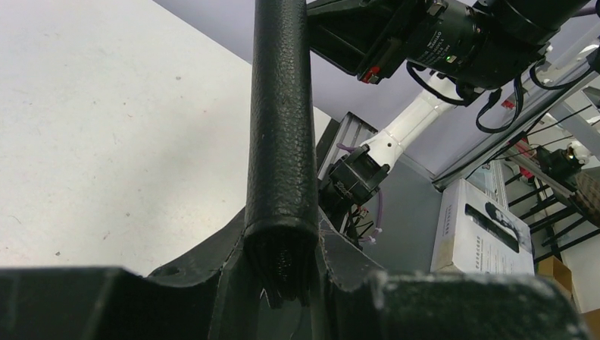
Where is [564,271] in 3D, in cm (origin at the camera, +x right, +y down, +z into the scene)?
(174.7, 66.9, 214.9)

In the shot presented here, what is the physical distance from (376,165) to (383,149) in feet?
0.10

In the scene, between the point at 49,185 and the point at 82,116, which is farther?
the point at 82,116

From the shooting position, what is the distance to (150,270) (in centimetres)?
44.0

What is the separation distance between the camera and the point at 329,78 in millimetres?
805

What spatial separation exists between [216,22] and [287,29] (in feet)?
2.52

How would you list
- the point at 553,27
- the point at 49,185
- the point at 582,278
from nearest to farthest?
the point at 553,27 < the point at 49,185 < the point at 582,278

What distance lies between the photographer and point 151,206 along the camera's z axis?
491 millimetres

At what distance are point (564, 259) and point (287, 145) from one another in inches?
114.48

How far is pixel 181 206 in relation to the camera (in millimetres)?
513

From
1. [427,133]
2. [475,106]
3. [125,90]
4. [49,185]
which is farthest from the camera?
[427,133]

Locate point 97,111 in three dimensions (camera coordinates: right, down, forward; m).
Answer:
(-0.341, -0.099, 0.546)

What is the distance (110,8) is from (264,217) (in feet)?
2.68

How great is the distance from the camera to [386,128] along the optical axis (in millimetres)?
553

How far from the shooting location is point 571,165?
1.21m

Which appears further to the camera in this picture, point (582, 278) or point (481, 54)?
point (582, 278)

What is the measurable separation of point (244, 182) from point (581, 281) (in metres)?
2.52

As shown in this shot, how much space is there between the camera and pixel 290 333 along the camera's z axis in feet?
1.54

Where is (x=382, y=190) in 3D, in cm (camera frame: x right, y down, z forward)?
(18.6, 4.6, 74.4)

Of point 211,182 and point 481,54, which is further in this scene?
point 211,182

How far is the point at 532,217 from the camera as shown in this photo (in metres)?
2.35

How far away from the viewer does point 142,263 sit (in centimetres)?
44.0

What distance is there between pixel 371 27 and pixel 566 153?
133.9 cm
